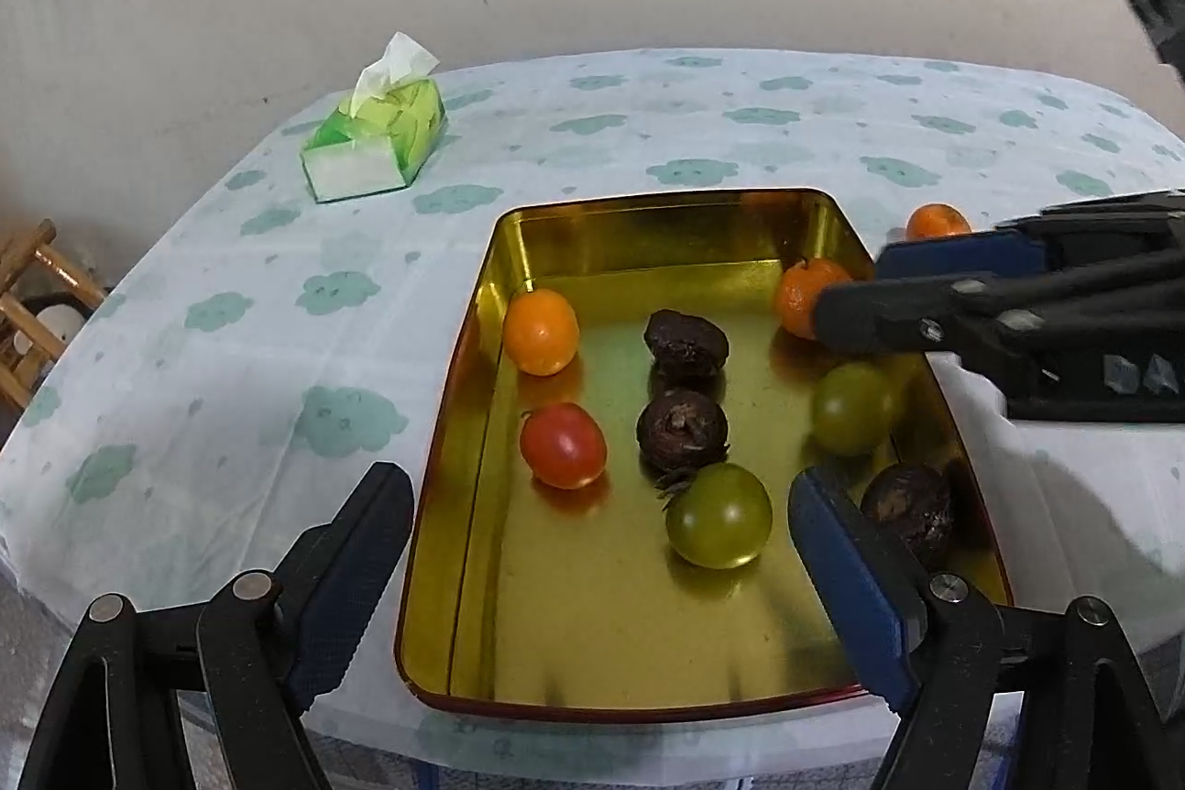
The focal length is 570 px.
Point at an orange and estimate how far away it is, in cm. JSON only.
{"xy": [542, 331], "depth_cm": 24.6}
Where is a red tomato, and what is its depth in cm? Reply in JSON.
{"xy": [562, 443], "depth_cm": 20.3}
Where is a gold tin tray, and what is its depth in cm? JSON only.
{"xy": [542, 604], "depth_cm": 17.9}
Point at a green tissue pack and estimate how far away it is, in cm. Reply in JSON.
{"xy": [384, 128], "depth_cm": 41.5}
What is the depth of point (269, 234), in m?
0.411
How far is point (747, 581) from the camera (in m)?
0.177
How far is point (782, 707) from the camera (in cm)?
10.9
